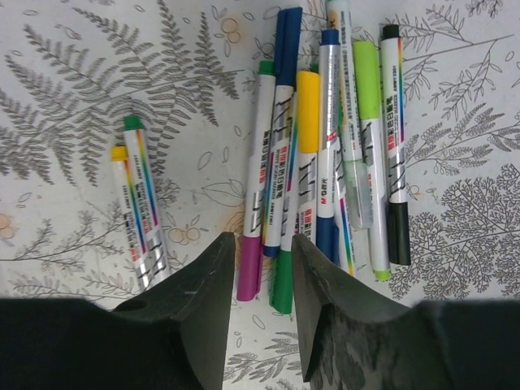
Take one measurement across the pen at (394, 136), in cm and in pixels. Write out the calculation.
Physical size ~ 13.8 cm
Opposite edges: (390, 25), (400, 264)
Apparent size = sqrt((400 - 390)**2 + (264 - 25)**2) = 239 px
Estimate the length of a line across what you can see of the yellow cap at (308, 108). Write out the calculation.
Physical size ~ 4.1 cm
Opposite edges: (308, 71), (308, 152)
Apparent size = 152 - 71 = 81 px
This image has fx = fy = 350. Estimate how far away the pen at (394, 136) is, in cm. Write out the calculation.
Depth = focal length * physical size / apparent size = 350 * 13.8 / 239 = 20.2 cm
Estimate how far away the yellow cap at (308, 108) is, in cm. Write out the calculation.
Depth = focal length * physical size / apparent size = 350 * 4.1 / 81 = 17.7 cm
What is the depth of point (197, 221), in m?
0.215
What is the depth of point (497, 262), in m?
0.231
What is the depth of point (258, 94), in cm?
19.4
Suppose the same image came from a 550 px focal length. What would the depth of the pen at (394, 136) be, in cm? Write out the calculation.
Depth = focal length * physical size / apparent size = 550 * 13.8 / 239 = 31.8 cm
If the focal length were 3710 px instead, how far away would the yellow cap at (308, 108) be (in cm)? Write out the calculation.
Depth = focal length * physical size / apparent size = 3710 * 4.1 / 81 = 187.8 cm
